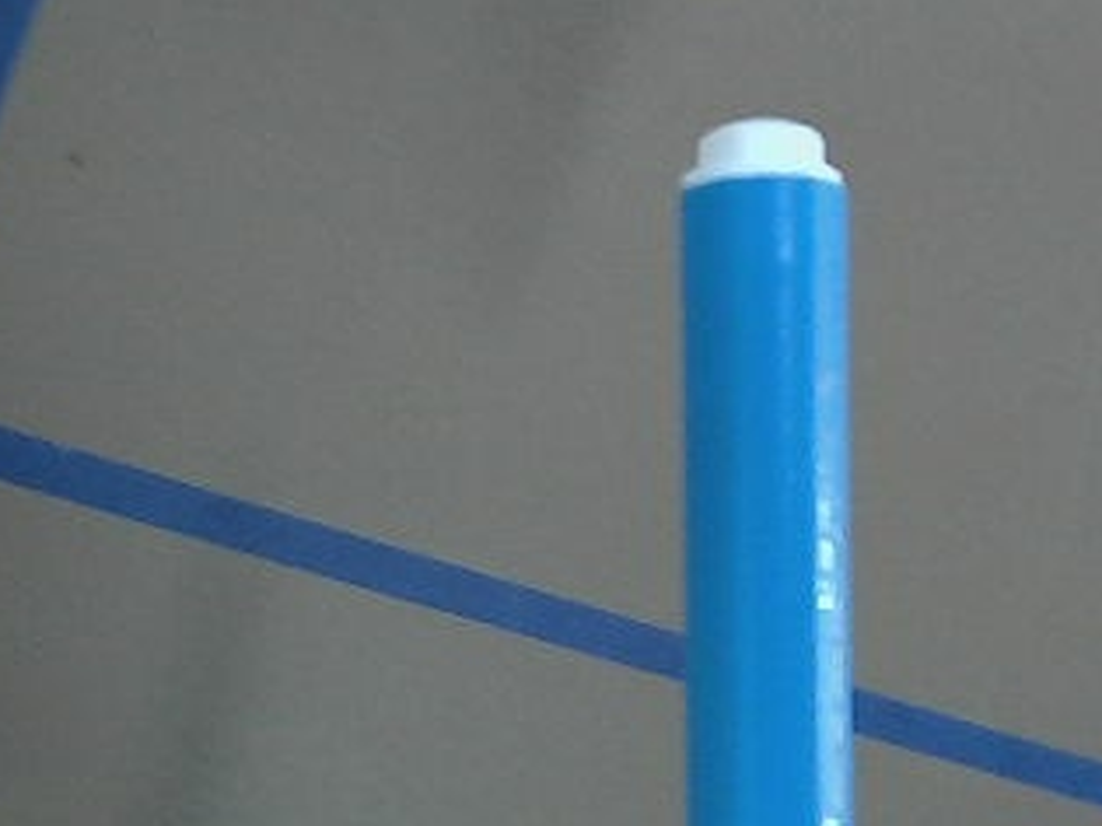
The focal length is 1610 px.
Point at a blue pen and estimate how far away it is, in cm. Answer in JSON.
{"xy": [764, 201], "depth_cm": 14.1}
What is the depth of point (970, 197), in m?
0.339
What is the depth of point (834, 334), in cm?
14.3
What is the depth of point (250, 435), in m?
0.318
